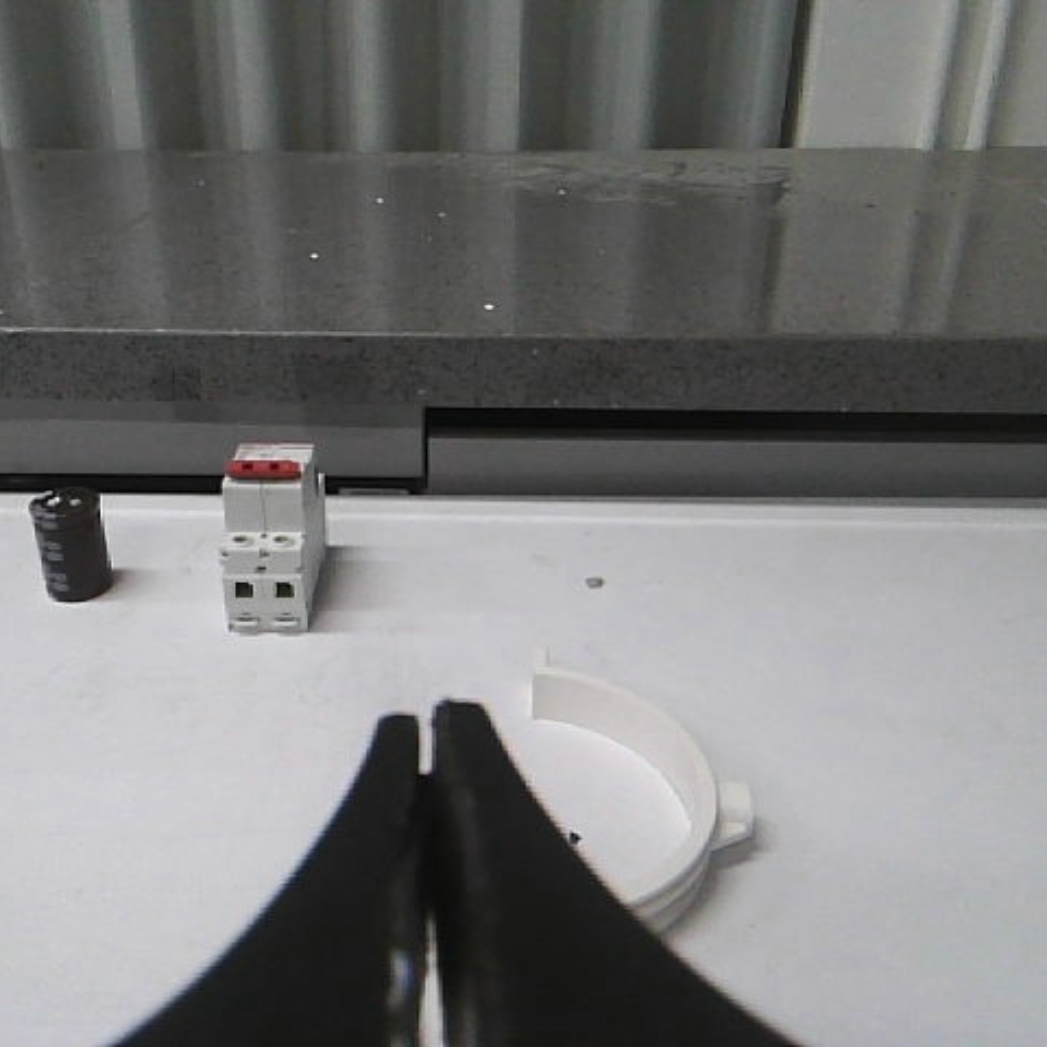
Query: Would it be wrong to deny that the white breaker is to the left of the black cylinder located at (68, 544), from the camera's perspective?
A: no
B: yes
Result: A
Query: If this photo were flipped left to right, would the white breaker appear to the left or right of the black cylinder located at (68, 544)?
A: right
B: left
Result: B
